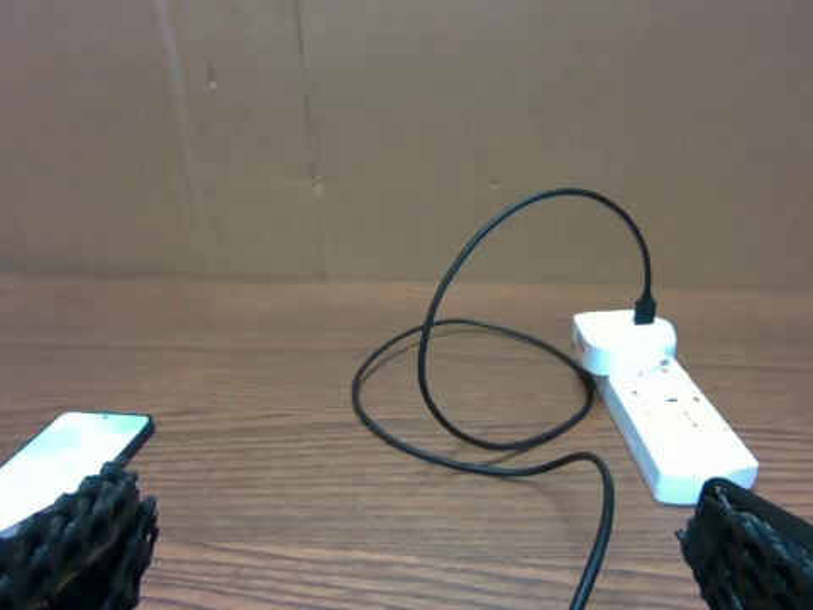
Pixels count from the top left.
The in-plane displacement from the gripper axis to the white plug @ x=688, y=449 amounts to 16 cm to the right and 15 cm down.
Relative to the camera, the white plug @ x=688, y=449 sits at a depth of 33 cm.
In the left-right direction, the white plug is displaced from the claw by 16 cm to the right.
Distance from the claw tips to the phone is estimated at 38 cm.
